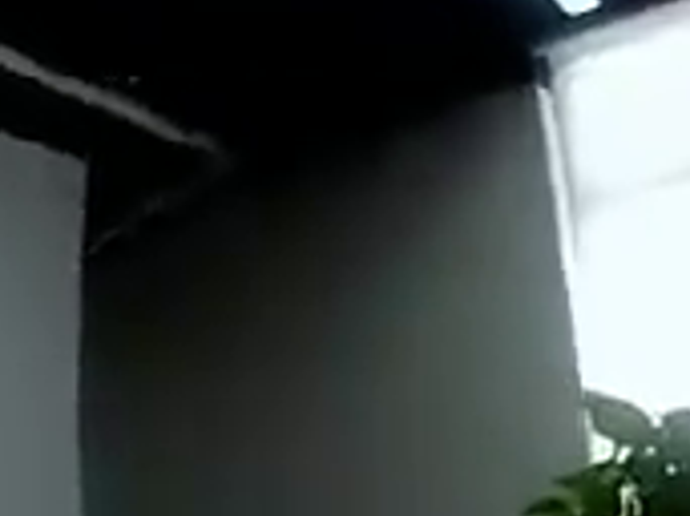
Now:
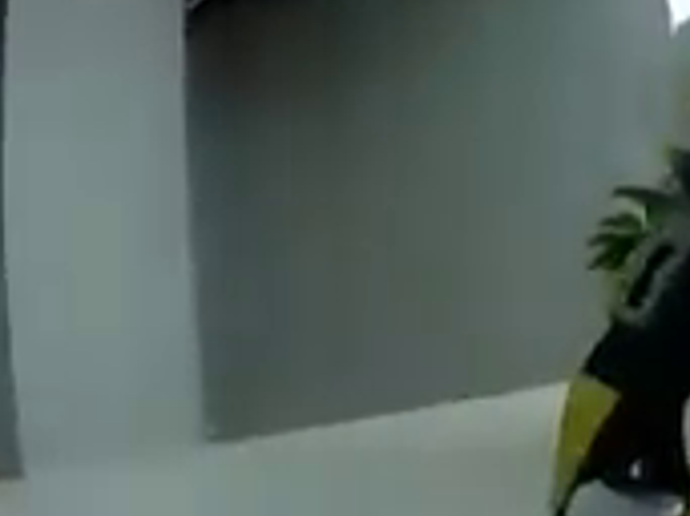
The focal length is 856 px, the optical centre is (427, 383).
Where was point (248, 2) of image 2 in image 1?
[141, 253]
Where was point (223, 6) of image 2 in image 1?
[118, 256]
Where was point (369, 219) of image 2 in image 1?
[262, 485]
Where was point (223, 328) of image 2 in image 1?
out of view
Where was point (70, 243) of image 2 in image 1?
out of view
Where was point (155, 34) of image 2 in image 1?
[53, 283]
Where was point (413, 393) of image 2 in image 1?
out of view
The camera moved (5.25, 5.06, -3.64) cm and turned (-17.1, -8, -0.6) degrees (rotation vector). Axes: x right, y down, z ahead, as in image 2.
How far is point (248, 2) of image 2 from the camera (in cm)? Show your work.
Match in image 1: (141, 253)
Lens distortion: too large to triangulate
Depth ~ 348.0 cm
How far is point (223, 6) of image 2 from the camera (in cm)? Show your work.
Match in image 1: (118, 256)
Lens distortion: too large to triangulate
Depth ~ 359.0 cm
